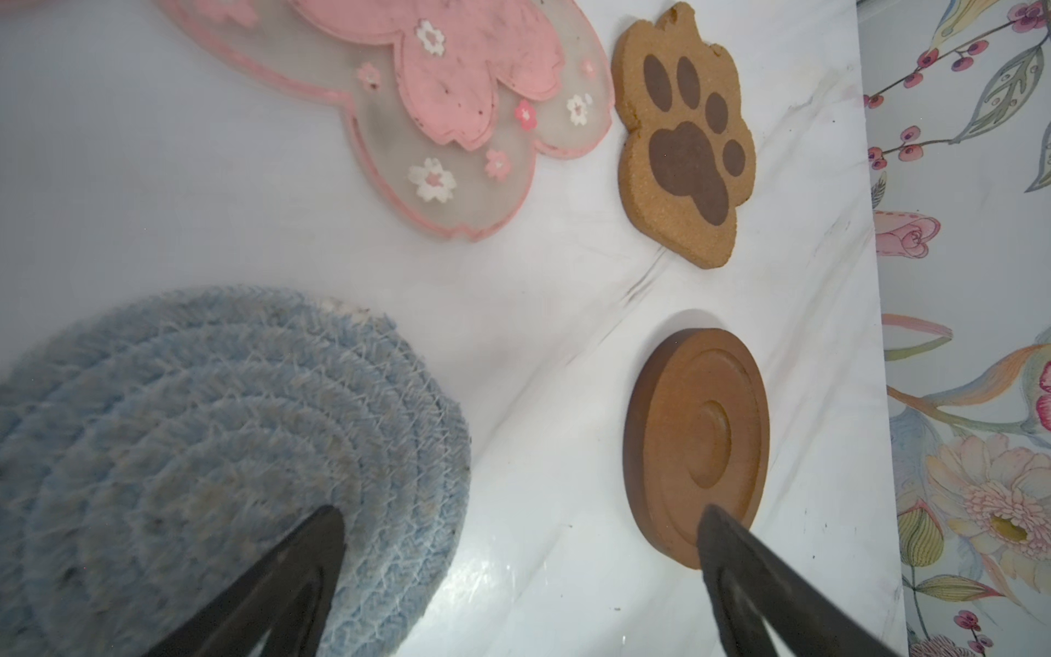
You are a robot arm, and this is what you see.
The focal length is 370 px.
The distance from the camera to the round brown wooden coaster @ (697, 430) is 182 mm.
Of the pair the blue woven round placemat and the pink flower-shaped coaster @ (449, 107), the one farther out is the pink flower-shaped coaster.
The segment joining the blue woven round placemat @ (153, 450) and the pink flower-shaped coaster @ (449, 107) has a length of 117 mm.
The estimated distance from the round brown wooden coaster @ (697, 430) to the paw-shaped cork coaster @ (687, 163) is 126 mm.
